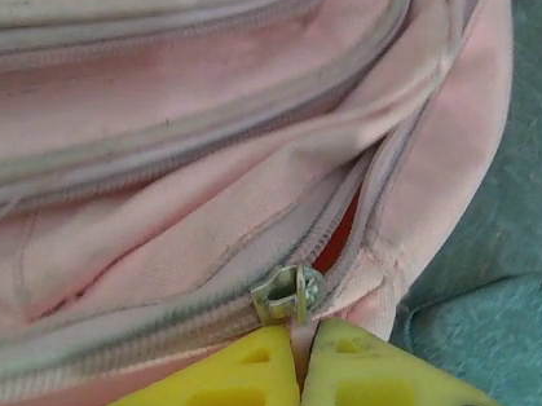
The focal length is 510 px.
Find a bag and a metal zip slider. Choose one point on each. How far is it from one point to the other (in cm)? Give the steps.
Bag: pixel (263, 180), depth ≈ 10.7 cm
Metal zip slider: pixel (291, 291), depth ≈ 9.1 cm
Offset in the image plane ≈ 2.0 cm
Depth offset = 10.7 − 9.1 = 1.6 cm
Total distance = √(offset in the image plane² + depth offset²) = √(2.0² + 1.6²) = 2.6 cm
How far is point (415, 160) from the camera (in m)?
0.126
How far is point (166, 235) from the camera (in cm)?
10.3
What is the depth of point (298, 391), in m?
0.068
